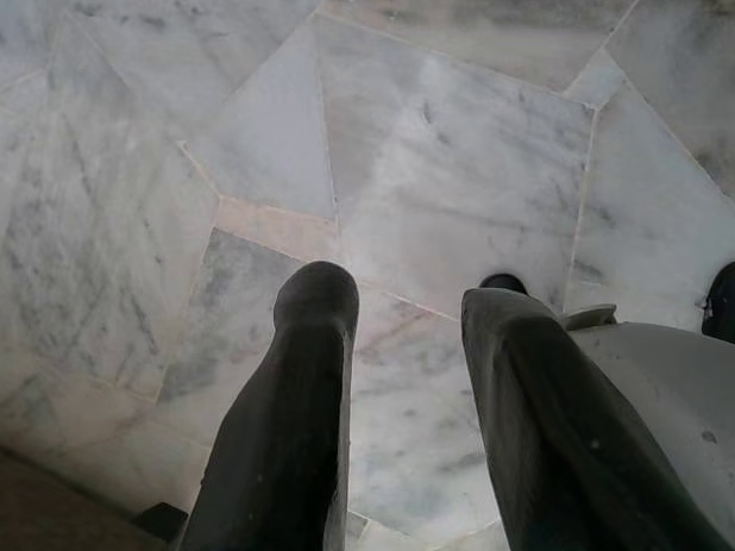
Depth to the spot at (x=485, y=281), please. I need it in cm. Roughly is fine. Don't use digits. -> sixty-two centimetres
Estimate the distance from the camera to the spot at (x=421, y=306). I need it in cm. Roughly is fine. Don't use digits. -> sixty-four centimetres
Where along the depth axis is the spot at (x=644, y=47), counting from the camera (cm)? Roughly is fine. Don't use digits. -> fifty-seven centimetres
